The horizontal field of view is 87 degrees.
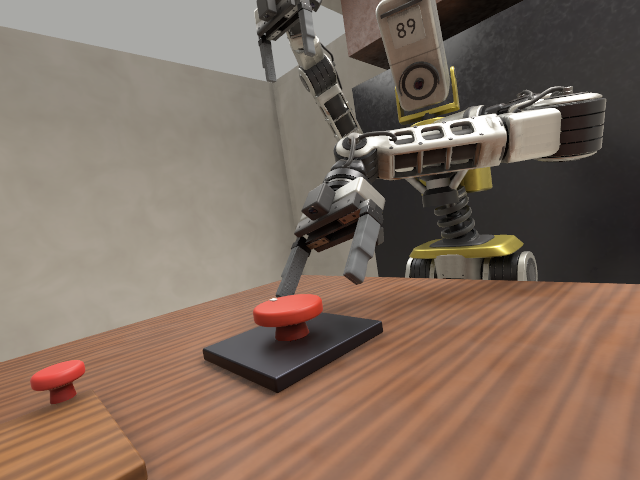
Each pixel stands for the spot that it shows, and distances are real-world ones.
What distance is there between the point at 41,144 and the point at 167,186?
3.587 ft

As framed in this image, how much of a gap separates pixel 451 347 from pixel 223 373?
207mm

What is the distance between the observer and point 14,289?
2784mm

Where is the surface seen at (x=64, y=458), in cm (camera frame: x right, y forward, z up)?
(-14.9, 19.6, -12.7)

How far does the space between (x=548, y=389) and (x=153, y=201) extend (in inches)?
153.41

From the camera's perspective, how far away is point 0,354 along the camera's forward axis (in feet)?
8.87

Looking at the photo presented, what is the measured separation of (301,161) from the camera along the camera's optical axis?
4.56m

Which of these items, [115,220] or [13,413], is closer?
[13,413]

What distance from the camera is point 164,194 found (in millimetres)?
3650

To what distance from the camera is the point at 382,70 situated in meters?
3.47

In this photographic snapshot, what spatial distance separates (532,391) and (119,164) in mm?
3910

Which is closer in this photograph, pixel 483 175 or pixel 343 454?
pixel 343 454

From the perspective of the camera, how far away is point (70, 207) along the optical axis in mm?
3074

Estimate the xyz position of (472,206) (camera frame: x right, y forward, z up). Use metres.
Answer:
(0.934, 2.056, 0.205)

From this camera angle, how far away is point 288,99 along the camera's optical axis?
179.42 inches

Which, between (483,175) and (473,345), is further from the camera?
(483,175)

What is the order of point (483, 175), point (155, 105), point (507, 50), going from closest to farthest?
point (483, 175) → point (507, 50) → point (155, 105)

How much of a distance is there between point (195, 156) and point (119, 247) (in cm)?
131.5

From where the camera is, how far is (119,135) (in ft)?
11.10

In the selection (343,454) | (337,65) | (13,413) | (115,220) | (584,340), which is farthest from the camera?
(337,65)

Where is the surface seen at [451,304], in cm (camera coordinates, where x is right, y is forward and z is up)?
(16.1, 41.1, -7.9)

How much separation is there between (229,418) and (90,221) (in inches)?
142.85

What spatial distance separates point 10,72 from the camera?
2.85 m
